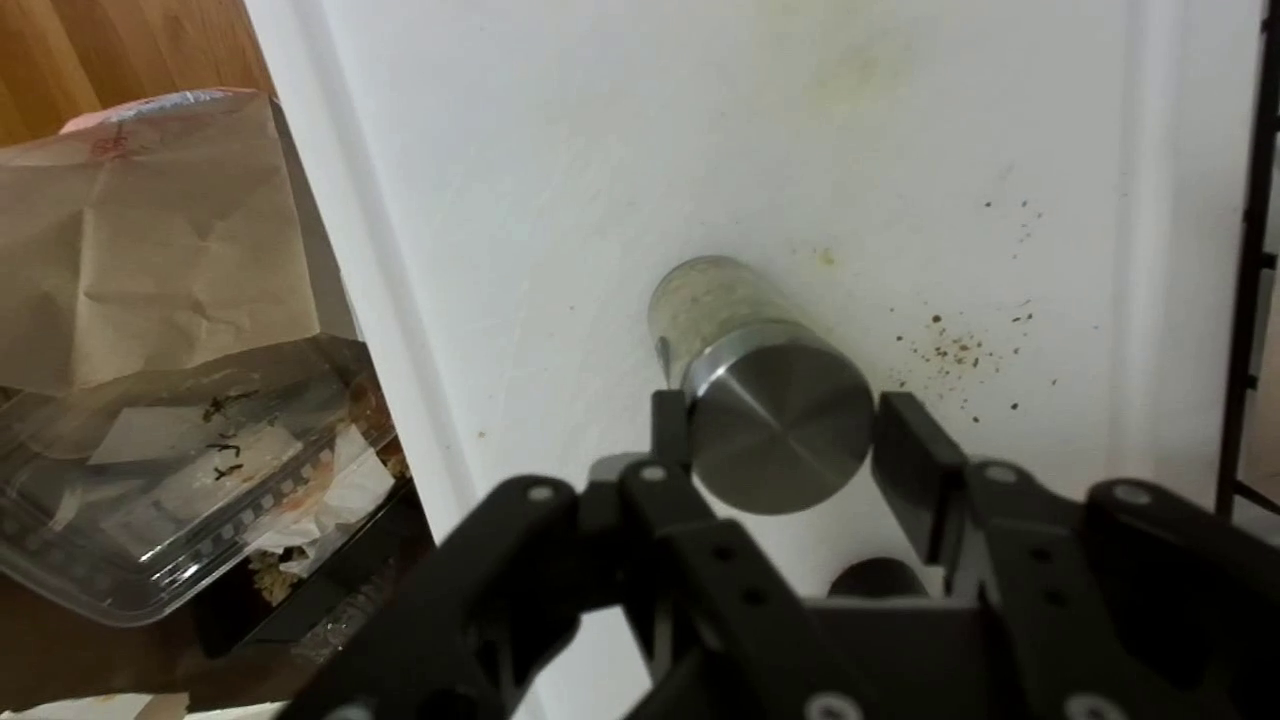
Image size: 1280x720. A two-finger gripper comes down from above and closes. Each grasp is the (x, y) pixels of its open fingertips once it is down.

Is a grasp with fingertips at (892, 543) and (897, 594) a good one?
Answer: Yes

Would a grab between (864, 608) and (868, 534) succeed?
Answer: Yes

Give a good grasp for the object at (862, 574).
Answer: [[874, 597], [878, 539]]

